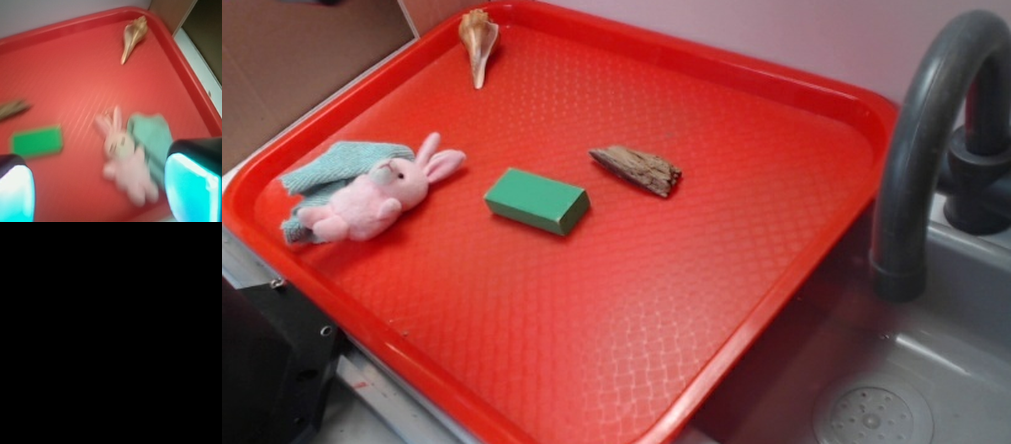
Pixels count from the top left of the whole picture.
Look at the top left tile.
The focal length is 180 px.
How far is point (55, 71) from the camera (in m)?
0.28
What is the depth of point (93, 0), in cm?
27.8
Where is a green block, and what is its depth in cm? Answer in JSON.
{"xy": [37, 141], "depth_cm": 22.8}
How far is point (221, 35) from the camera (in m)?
0.26
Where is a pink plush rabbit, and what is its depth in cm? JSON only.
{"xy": [124, 159], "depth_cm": 21.2}
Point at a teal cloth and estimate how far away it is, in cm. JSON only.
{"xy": [154, 135], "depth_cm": 22.5}
